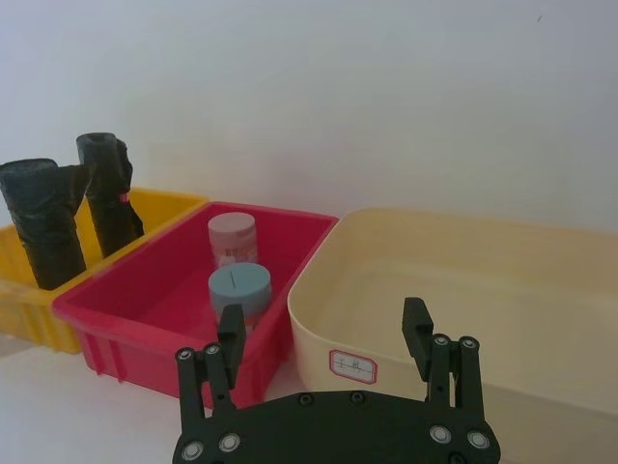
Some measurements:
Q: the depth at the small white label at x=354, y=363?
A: It's 24.2 centimetres away.
